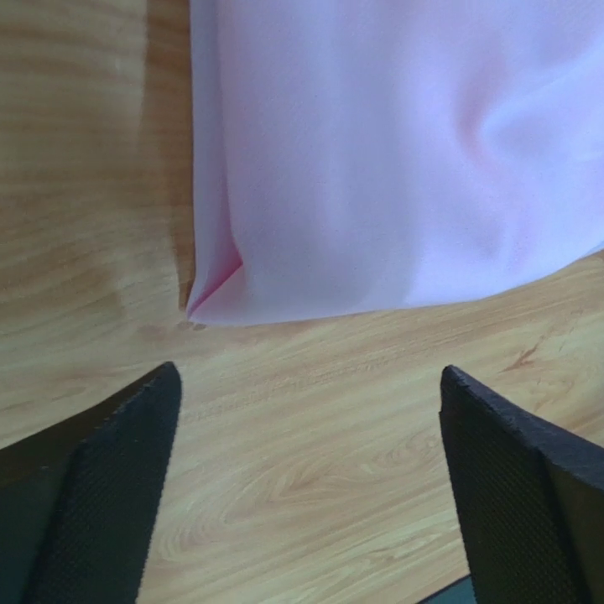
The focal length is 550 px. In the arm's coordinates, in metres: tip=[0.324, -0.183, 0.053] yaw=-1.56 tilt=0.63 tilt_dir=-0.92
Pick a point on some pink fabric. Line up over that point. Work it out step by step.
Pink fabric: at (447, 141)
Going straight down, the gripper lands at: (263, 328)
Error right in the picture ≈ 0.053 m
Error up in the picture ≈ 0.055 m
Picture right, in the arm's axes = (cos(yaw), sin(yaw)) = (cos(-1.56), sin(-1.56)) = (0.011, -1.000)
Picture up, in the arm's axes = (-sin(yaw), cos(yaw)) = (1.000, 0.011)
Move = error right · picture right + error up · picture up = 0.053 · (0.011, -1.000) + 0.055 · (1.000, 0.011) = (0.056, -0.052) m
Target = tip + move = (0.324, -0.183) + (0.056, -0.052) = (0.380, -0.235) m
Length of the move = √(0.056² + (-0.052)²) = 0.076 m
Lined up to begin with (within 0.02 m)? 0.076 ≥ 0.02, so no
